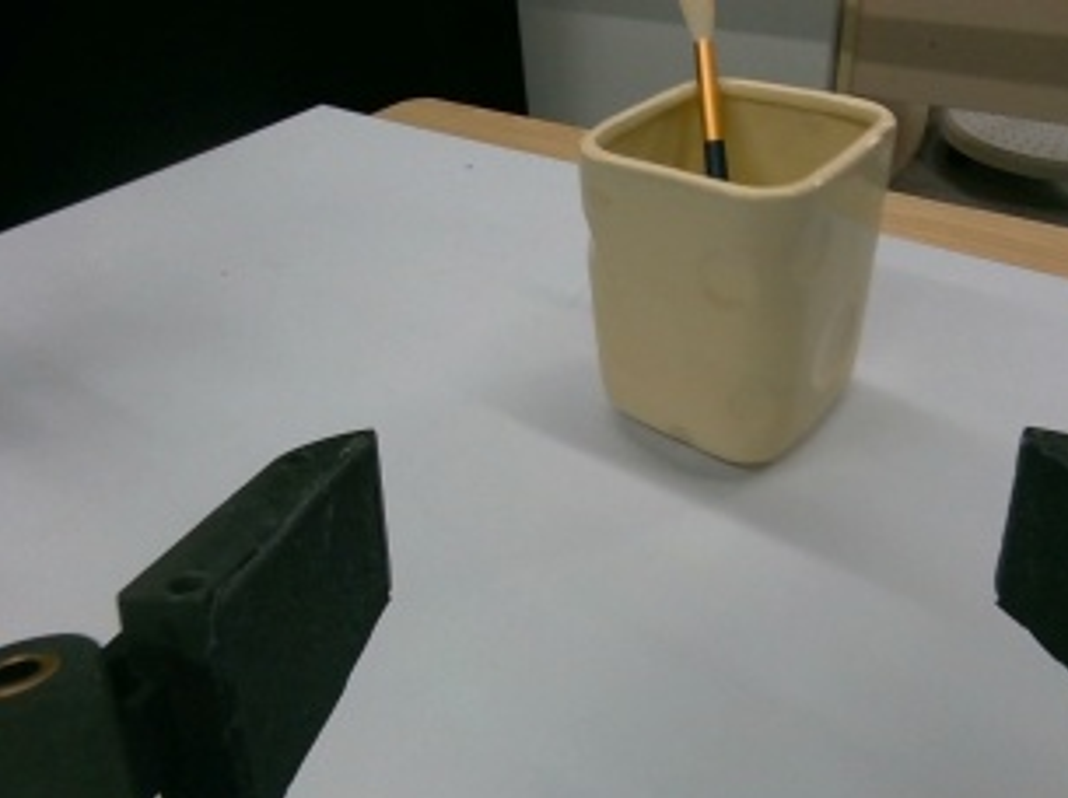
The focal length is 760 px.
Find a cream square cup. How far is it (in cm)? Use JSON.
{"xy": [733, 260], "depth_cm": 21.4}
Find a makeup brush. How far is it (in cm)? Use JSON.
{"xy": [712, 92], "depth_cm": 26.4}
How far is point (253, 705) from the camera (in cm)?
6.7
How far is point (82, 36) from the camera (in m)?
0.97
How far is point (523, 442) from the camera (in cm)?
29.2
